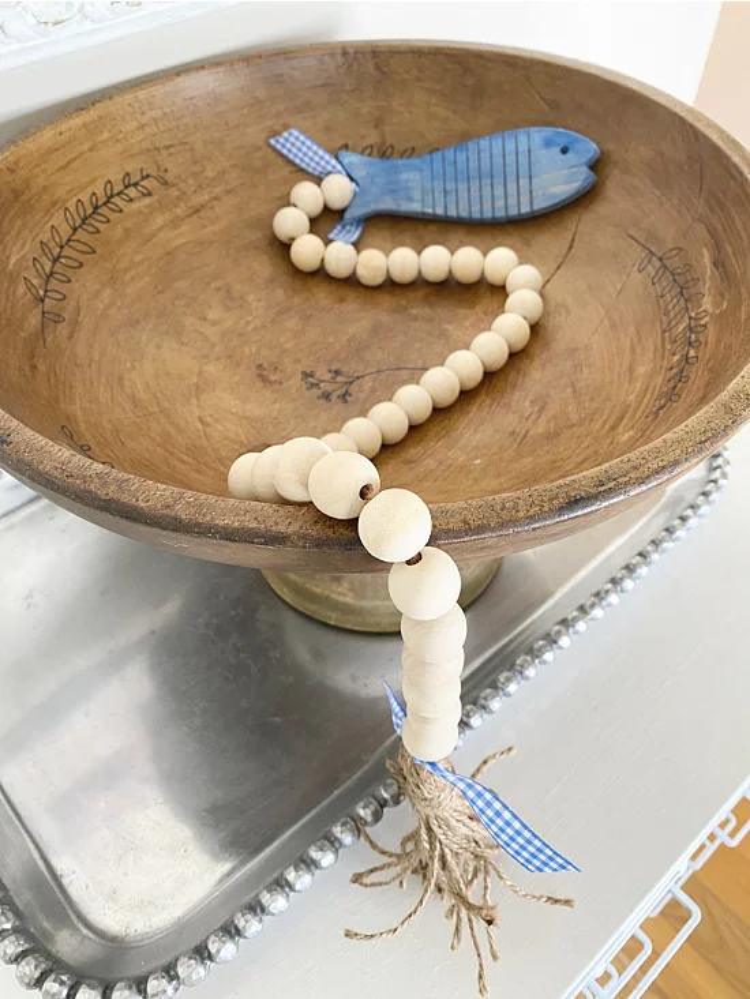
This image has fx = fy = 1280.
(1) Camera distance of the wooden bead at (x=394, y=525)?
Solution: 13.6 inches
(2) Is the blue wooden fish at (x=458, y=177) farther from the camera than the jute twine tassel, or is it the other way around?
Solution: the blue wooden fish
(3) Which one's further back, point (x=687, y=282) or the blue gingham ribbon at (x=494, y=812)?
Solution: point (x=687, y=282)
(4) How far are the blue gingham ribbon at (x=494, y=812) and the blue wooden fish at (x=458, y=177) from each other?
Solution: 11.9 inches
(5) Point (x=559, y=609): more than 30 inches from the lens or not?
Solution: no
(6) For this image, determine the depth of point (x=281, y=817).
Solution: 18.6 inches
